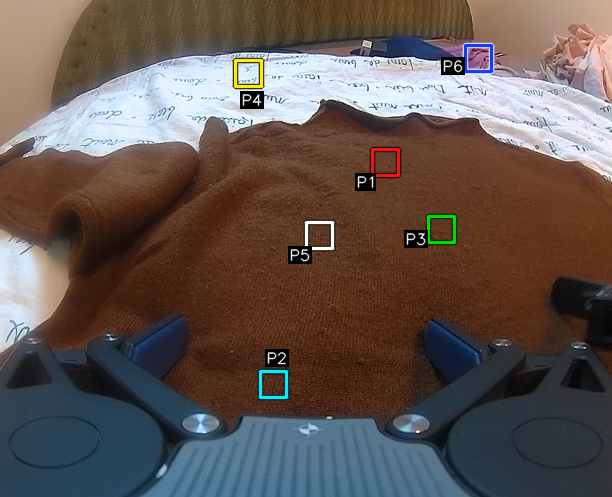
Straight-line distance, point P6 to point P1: 85.2 centimeters.
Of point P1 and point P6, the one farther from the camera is point P6.
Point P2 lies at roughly 12.1 centimeters from the camera.
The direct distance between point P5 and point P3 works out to 7.1 centimeters.
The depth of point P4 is 44.1 centimeters.
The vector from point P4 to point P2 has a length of 43.3 centimeters.
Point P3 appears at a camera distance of 19.7 centimeters.
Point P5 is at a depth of 19.0 centimeters.
